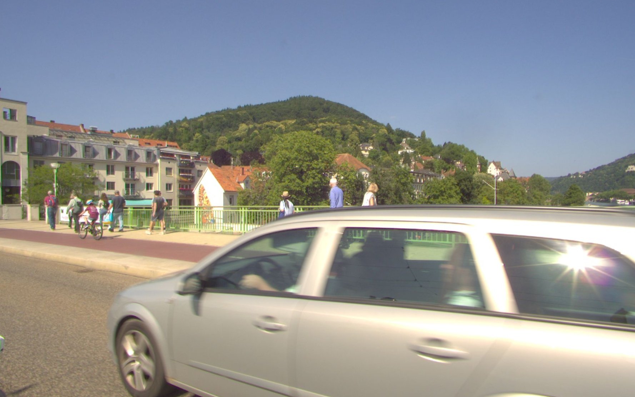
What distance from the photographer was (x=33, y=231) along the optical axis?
15815mm

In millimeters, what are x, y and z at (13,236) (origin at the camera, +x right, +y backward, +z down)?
(-11921, -13637, 1445)

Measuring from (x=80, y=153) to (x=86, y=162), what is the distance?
148 cm

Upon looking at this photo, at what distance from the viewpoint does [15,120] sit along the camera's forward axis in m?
47.2

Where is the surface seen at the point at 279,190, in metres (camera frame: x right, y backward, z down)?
(-3.95, -35.97, -0.76)

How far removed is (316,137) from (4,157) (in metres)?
41.4

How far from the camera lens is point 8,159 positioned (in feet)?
153

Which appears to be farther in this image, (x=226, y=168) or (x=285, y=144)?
(x=226, y=168)

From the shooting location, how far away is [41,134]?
59910 mm

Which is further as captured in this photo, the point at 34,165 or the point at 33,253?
the point at 34,165

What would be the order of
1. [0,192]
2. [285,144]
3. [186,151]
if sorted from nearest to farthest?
[285,144] < [0,192] < [186,151]

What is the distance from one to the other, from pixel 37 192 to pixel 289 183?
1313 inches

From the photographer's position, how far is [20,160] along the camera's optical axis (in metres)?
47.6

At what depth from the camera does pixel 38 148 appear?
164ft

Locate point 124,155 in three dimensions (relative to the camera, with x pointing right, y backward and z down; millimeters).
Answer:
(-32581, -59018, -6978)

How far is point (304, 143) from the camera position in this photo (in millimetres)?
35999

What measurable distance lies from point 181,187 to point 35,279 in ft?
203

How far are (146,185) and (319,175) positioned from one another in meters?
39.3

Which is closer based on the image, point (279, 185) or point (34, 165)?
point (279, 185)

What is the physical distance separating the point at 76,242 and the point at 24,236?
448 centimetres

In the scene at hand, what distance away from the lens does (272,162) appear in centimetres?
3609

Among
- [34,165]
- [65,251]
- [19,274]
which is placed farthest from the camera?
[34,165]

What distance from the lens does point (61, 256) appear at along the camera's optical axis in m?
9.12
